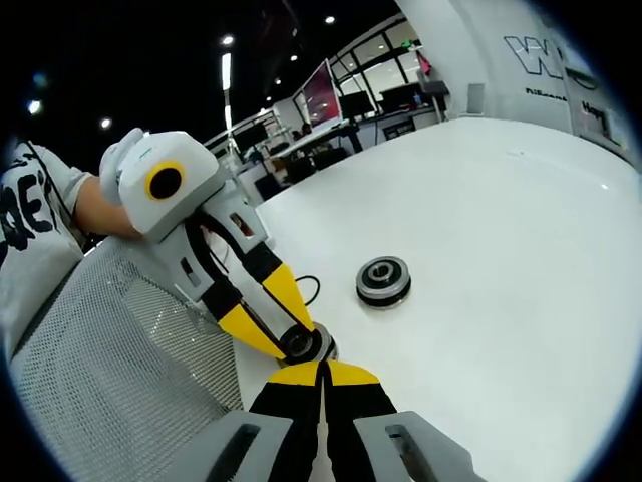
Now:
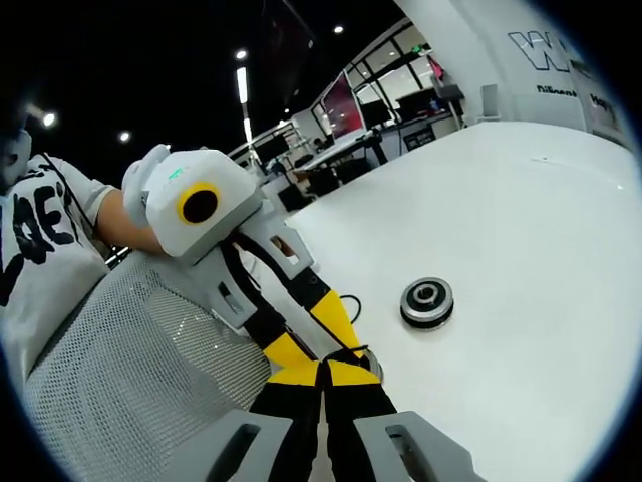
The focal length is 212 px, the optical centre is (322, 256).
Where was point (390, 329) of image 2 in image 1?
[345, 307]
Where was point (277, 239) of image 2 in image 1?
[236, 216]
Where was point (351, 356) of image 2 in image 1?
[305, 331]
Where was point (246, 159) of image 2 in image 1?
[224, 147]
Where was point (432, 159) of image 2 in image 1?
[407, 148]
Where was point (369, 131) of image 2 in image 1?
[345, 120]
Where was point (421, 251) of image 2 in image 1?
[383, 233]
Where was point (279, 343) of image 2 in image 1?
[233, 315]
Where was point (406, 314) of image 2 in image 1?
[361, 292]
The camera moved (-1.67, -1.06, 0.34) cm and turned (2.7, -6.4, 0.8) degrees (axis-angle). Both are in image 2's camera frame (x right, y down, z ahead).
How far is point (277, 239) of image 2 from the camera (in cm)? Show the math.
Same point in image 1: (236, 216)
Lens distortion: too large to triangulate
Depth ≈ 14.8 cm
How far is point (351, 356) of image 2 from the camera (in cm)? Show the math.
Same point in image 1: (305, 331)
Lens distortion: too large to triangulate
Depth ≈ 13.1 cm
